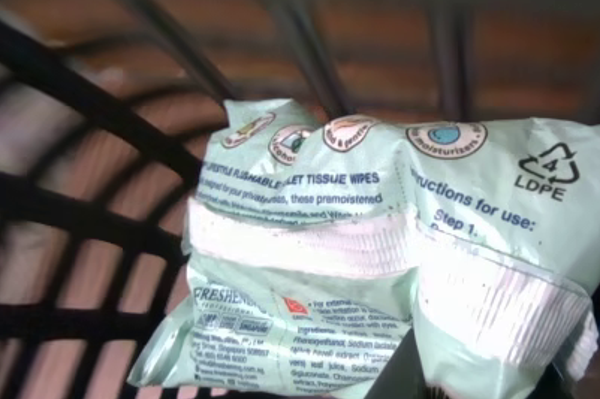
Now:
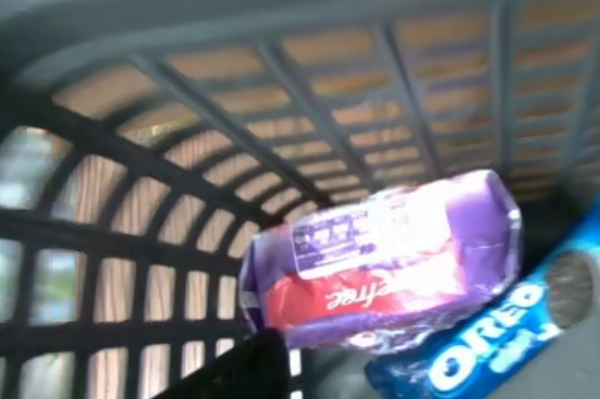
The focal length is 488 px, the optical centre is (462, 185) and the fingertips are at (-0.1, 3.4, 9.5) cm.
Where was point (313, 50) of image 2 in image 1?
[349, 28]
